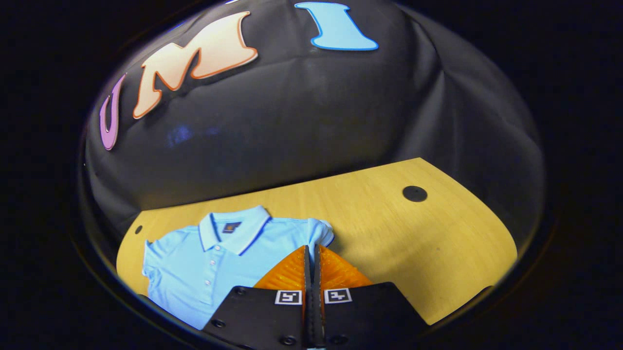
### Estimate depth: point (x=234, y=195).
37.8 cm

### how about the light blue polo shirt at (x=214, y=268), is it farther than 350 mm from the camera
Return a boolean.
False

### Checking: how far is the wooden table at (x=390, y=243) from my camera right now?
19.2 cm

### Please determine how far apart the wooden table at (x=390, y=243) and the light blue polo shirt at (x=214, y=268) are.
28.3 cm

